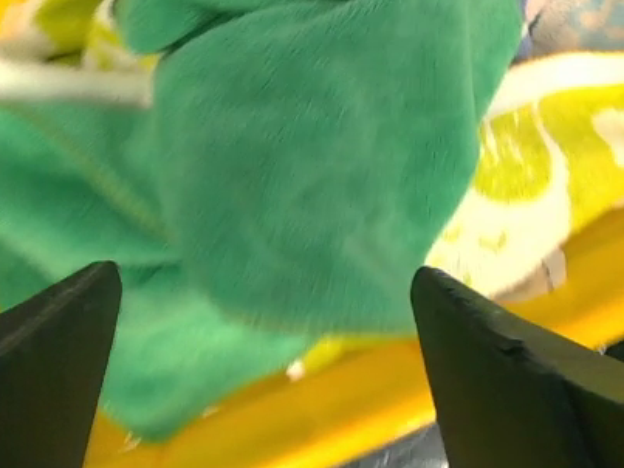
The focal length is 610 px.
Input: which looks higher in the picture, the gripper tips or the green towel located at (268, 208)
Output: the green towel located at (268, 208)
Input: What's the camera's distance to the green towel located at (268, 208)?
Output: about 17.7 centimeters
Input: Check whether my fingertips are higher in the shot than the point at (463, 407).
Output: yes
